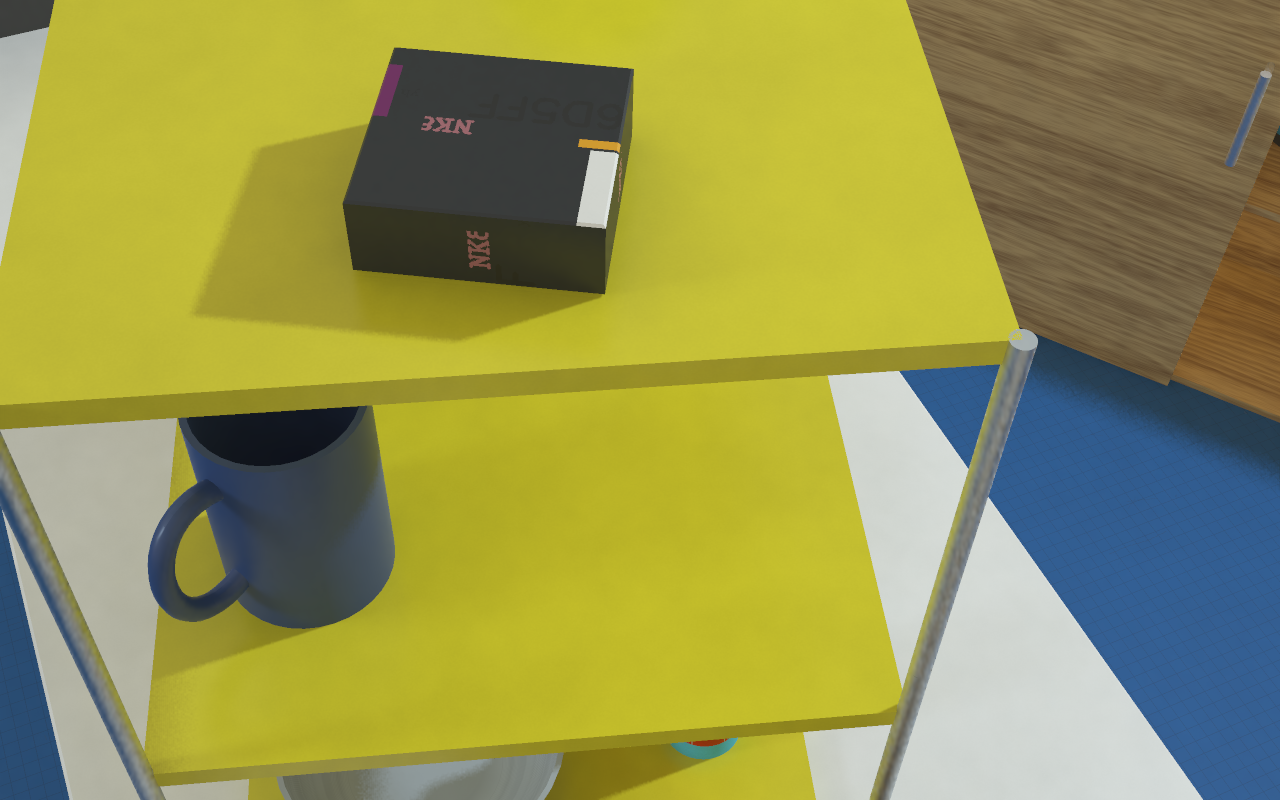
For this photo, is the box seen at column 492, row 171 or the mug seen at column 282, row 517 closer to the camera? box
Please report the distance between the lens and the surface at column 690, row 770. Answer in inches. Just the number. 34.6
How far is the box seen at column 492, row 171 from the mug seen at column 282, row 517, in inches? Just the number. 7.7
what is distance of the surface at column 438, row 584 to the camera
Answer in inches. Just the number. 26.9
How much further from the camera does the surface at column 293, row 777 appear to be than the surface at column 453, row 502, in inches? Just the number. 5.0
